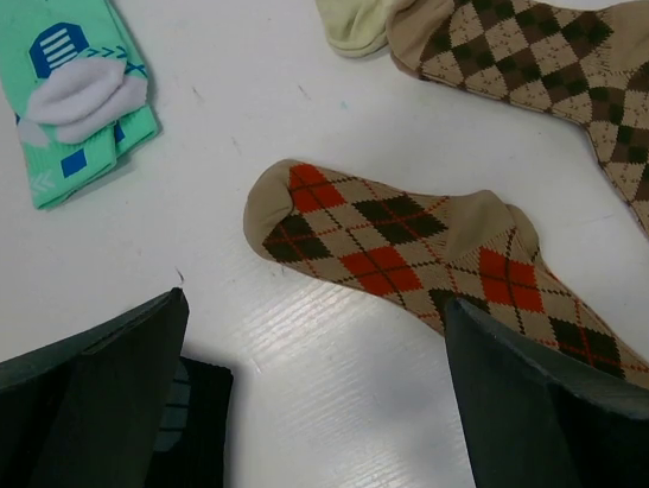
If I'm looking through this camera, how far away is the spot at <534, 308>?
11.3 in
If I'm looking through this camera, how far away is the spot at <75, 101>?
13.6 in
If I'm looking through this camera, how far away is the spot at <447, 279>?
11.7 in
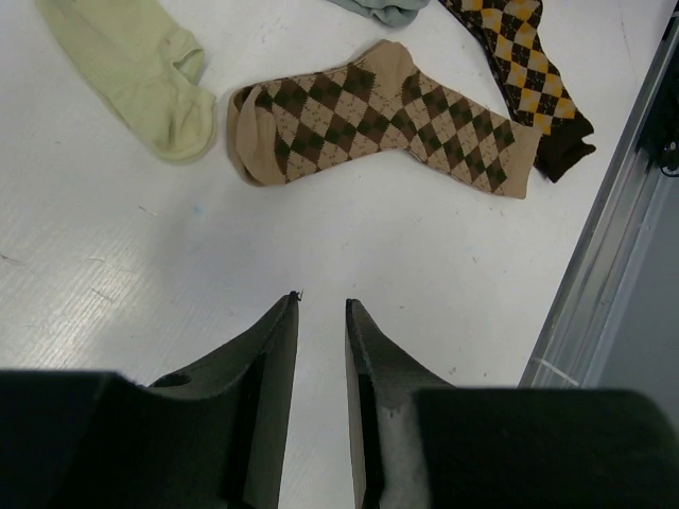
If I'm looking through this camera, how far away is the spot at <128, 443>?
1.6 in
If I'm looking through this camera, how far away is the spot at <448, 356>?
15.4 in
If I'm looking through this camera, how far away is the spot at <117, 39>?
10.9 in
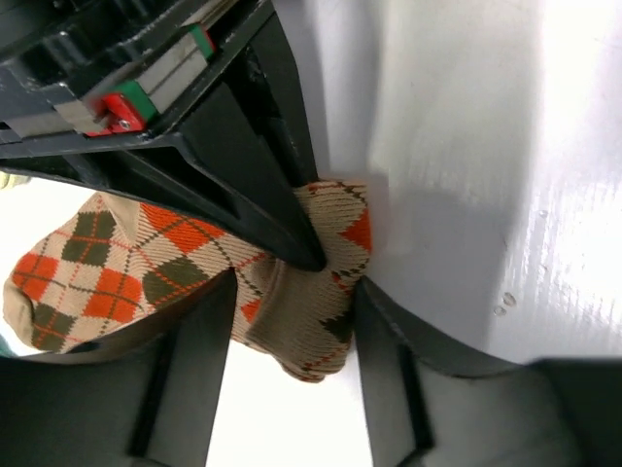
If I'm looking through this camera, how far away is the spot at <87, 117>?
2.9 in
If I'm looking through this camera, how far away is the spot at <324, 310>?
5.6 in
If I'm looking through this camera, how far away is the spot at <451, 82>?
4.9 in
